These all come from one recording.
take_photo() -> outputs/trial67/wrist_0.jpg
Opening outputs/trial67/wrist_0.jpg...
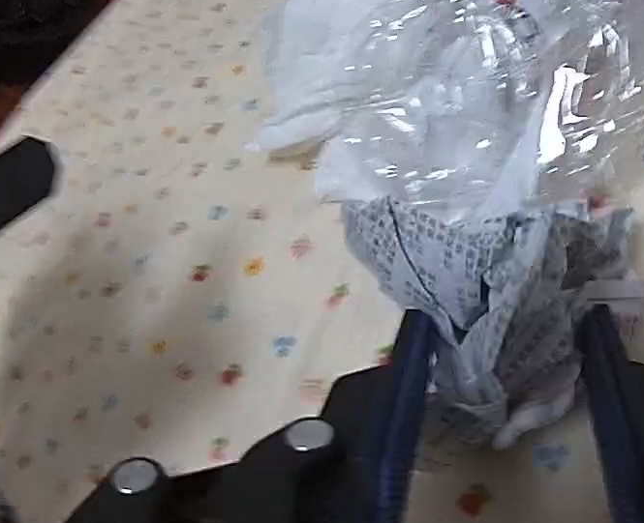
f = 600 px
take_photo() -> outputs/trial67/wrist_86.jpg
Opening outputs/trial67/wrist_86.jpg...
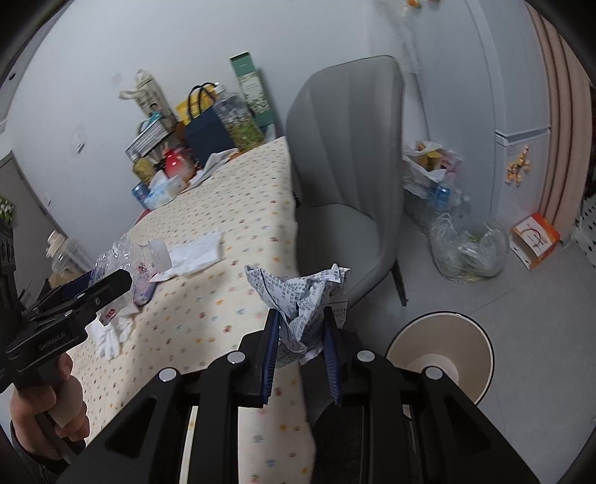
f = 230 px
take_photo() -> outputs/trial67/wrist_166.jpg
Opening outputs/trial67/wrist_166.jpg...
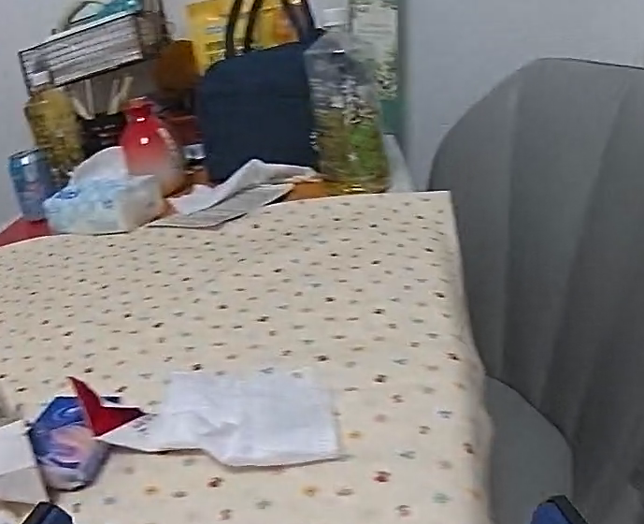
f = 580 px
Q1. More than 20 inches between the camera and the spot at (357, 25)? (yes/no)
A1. Yes.

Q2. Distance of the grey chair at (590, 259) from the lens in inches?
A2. 25.3 inches or so.

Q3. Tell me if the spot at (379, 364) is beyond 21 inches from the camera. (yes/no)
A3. No.

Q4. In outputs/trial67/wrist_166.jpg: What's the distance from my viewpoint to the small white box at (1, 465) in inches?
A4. That's 10.3 inches.

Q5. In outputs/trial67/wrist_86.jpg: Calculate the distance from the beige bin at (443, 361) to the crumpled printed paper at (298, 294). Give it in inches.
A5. Best guess: 24.5 inches.

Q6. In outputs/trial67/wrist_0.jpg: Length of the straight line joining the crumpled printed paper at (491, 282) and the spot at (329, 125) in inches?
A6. About 4.4 inches, straight-line.

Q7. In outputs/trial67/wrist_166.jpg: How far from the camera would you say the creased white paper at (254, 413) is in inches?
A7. I'd estimate 12.6 inches.

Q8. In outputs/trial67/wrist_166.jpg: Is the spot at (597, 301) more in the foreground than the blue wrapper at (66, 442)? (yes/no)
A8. No.

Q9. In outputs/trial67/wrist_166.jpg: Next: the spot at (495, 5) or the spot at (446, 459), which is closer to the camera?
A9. It looks like the spot at (446, 459) is nearer.

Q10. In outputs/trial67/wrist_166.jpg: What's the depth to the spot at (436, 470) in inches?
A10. Depth: 11.0 inches.

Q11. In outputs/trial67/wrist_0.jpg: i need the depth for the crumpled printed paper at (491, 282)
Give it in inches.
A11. About 4.2 inches.

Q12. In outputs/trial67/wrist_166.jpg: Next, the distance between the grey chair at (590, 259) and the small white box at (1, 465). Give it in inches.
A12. 25.1 inches

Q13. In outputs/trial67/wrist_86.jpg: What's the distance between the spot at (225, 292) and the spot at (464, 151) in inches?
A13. Close to 41.4 inches.

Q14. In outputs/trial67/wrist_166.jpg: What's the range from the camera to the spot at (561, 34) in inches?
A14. It's 38.6 inches away.

